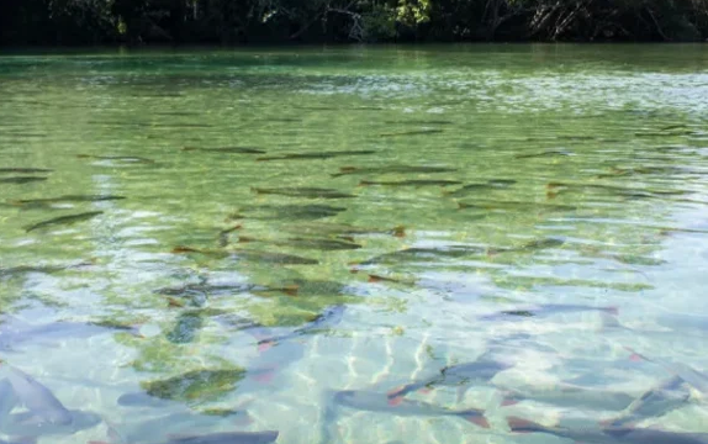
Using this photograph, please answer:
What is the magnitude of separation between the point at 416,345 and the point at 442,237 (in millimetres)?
1741

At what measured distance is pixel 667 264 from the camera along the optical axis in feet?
15.0

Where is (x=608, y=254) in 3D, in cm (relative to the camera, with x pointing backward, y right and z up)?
(-474, 121, -15)

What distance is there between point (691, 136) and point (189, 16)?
2594 centimetres

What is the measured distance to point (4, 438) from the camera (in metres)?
2.86

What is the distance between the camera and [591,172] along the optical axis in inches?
284

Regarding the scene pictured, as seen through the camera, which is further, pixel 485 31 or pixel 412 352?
pixel 485 31

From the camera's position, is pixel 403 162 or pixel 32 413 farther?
pixel 403 162

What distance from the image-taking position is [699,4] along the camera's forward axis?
40319mm

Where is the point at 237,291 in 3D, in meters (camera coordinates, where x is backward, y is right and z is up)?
(-4.23, -0.48, -0.29)

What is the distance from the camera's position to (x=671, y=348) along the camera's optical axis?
11.3ft

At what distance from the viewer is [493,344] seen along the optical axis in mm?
3498

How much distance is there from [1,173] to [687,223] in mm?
4625

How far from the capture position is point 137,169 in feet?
24.8

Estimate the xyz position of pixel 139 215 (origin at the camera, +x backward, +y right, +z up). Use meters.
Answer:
(-5.87, -1.21, 0.03)

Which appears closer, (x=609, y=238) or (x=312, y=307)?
(x=312, y=307)

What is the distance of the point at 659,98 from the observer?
13.6 metres

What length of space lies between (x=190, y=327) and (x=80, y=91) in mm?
11191

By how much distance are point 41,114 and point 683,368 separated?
30.6 ft

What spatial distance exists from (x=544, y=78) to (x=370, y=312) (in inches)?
558

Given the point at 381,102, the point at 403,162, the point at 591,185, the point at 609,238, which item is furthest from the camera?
the point at 381,102

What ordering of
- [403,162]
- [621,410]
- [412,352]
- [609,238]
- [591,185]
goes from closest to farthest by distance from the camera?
[621,410]
[412,352]
[609,238]
[591,185]
[403,162]

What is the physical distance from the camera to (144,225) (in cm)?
559
